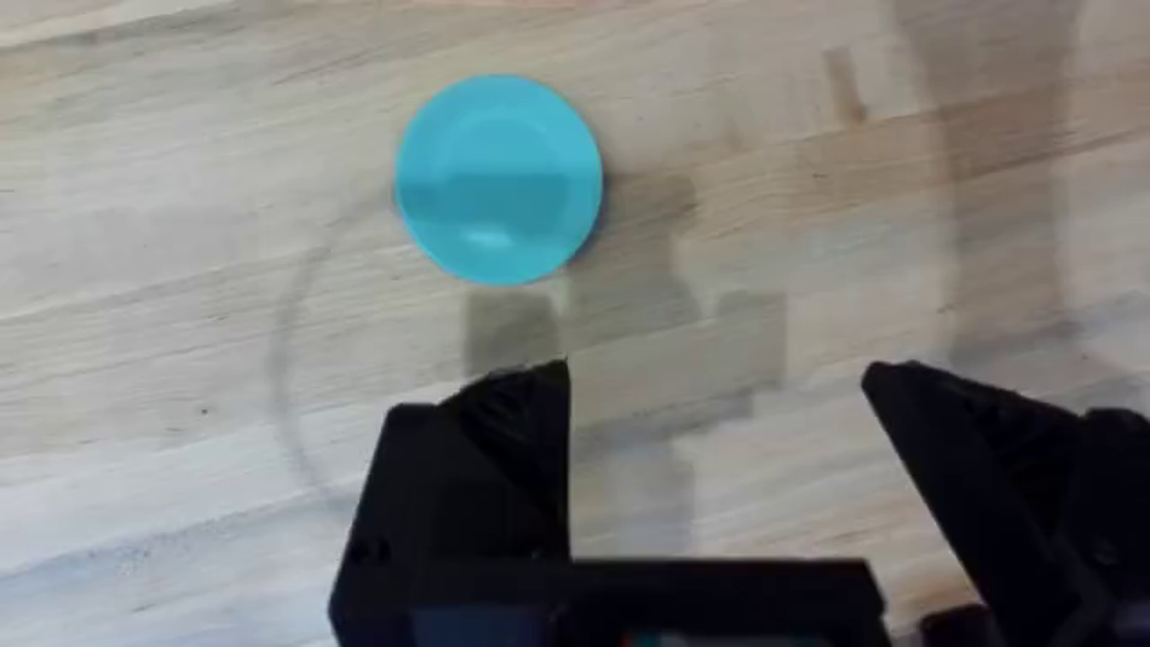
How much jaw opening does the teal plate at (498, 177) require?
0.117 metres

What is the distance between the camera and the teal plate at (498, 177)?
0.370 metres

